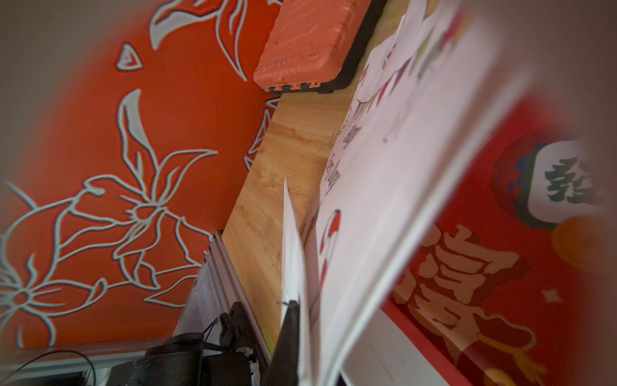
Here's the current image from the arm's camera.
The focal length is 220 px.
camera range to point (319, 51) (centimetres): 28.8
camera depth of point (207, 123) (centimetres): 45.5
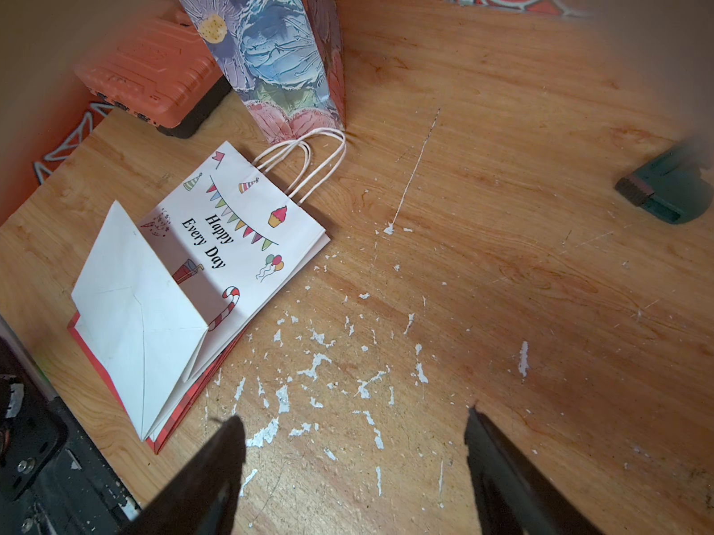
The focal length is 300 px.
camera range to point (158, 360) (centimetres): 30.1
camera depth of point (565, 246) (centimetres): 29.4
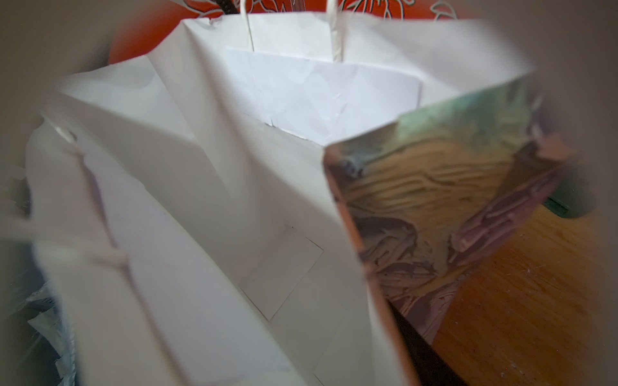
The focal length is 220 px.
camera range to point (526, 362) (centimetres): 21.1
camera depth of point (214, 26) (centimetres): 15.4
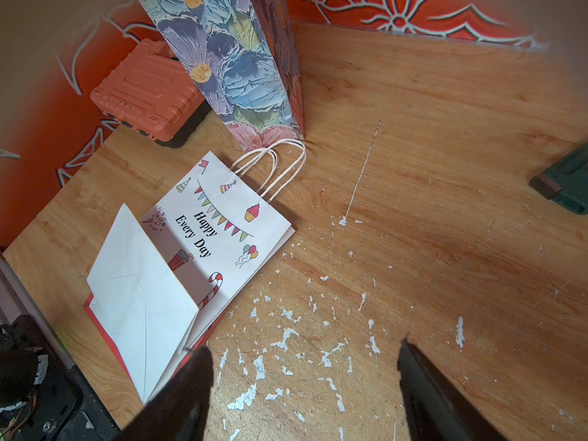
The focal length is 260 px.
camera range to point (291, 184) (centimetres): 40.1
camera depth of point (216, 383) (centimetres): 31.4
